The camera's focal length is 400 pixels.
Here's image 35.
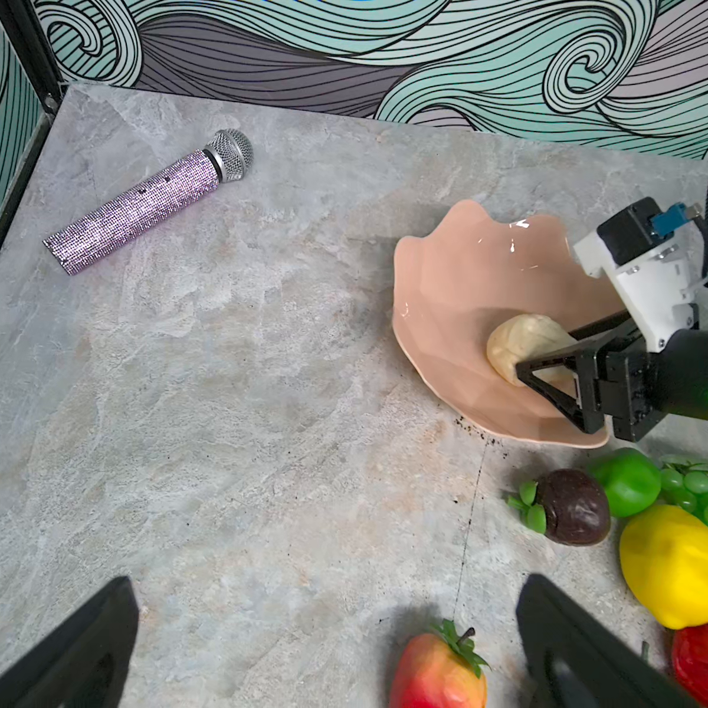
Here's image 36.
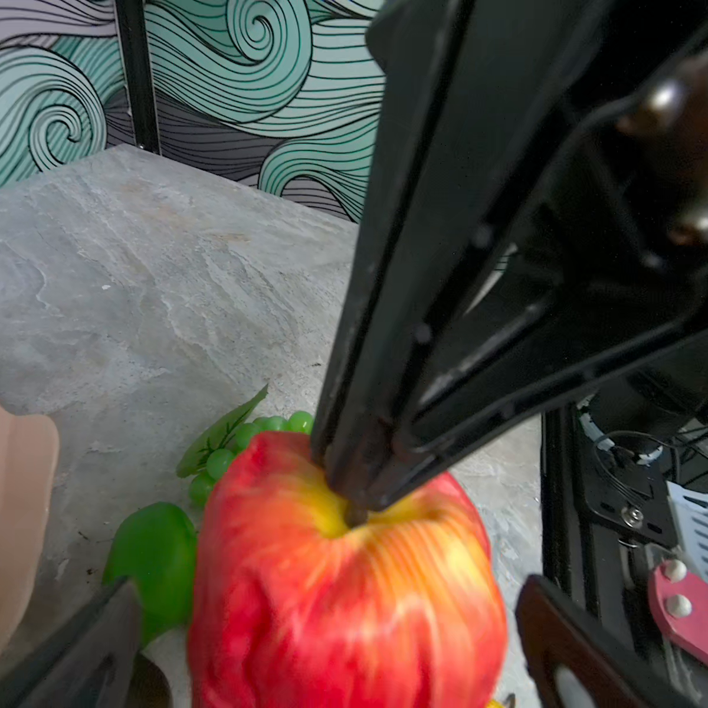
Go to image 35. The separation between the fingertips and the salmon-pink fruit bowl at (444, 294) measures 0.378 meters.
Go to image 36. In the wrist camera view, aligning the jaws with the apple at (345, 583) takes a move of 0.003 meters right and 0.030 meters up.
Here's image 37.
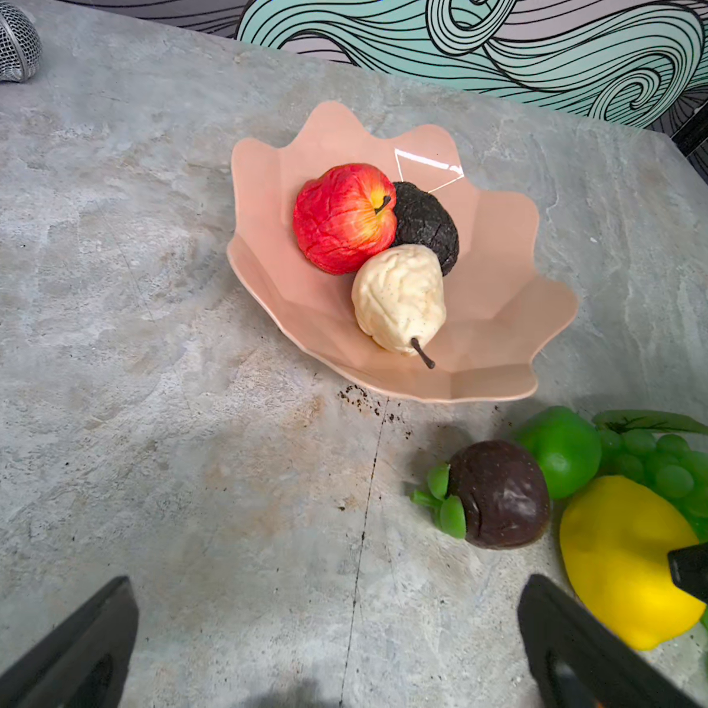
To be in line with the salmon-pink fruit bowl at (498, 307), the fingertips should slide 0.139 meters right.
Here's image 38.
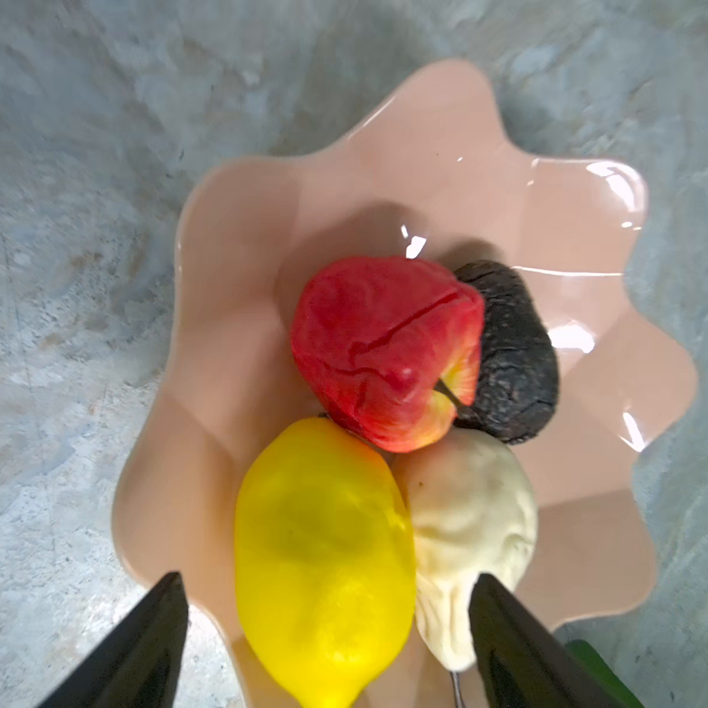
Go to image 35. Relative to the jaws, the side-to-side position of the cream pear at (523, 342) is 0.179 meters right.
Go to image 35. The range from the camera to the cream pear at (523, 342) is 0.355 meters.
